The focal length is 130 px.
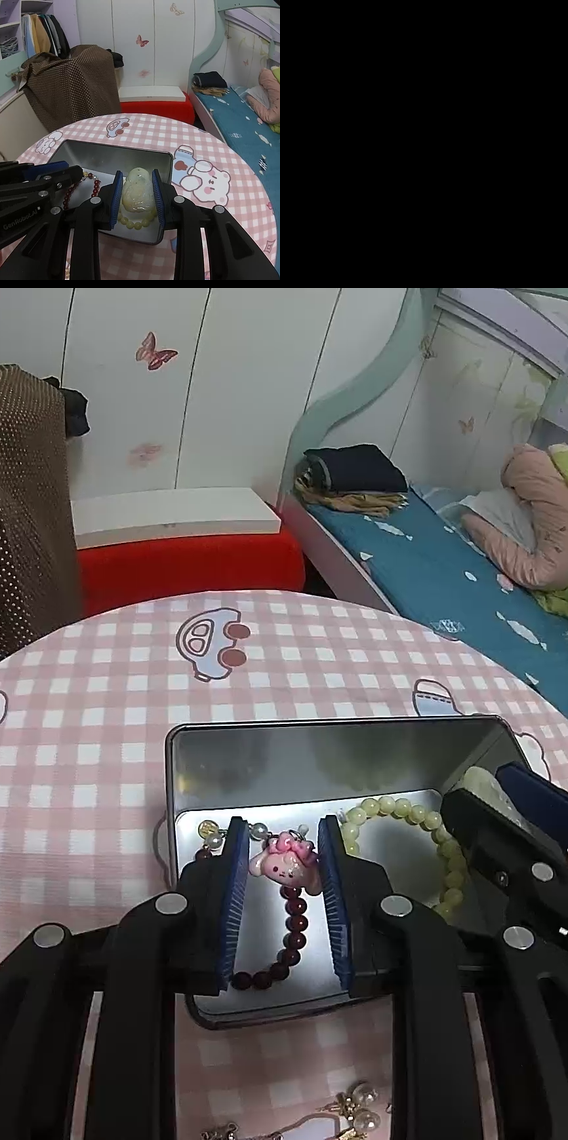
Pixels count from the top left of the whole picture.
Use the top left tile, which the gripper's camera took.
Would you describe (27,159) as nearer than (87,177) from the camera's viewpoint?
No

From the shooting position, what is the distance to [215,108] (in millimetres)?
912

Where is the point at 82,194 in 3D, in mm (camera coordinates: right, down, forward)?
(-85, 80, 172)

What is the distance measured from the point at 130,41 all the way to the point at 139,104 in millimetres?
672

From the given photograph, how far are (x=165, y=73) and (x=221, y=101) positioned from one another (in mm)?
643

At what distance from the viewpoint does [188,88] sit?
132.0 centimetres

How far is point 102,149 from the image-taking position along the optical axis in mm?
158

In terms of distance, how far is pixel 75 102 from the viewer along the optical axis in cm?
64.8

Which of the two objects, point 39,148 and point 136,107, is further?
point 136,107

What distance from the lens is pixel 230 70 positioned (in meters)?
1.117

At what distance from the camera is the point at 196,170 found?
7.80 inches

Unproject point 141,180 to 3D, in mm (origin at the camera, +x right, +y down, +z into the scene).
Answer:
(2, 37, 117)

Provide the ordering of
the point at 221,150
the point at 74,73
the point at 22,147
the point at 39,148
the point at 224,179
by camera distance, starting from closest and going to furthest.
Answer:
the point at 224,179, the point at 221,150, the point at 39,148, the point at 74,73, the point at 22,147

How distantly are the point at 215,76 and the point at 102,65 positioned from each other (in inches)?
40.33

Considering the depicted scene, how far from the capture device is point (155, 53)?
1.124m

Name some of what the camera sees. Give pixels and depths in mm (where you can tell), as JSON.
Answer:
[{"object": "brown dotted cover", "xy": [69, 85], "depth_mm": 588}, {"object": "blue sheet", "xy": [257, 138]}, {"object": "pale jade pendant", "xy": [137, 191], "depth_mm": 110}, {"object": "pale yellow bead bracelet", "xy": [136, 225]}, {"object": "open metal tin", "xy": [116, 151], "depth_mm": 155}, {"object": "red bench", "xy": [155, 107], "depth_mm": 1158}]

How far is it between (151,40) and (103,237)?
56.33 inches

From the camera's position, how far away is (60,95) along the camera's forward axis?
2.118 ft
